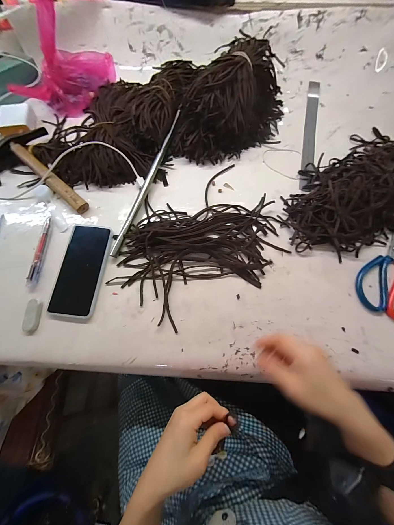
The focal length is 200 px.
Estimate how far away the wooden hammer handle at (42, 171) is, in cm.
40.7
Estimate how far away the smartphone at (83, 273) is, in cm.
34.8
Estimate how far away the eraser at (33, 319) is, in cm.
33.4
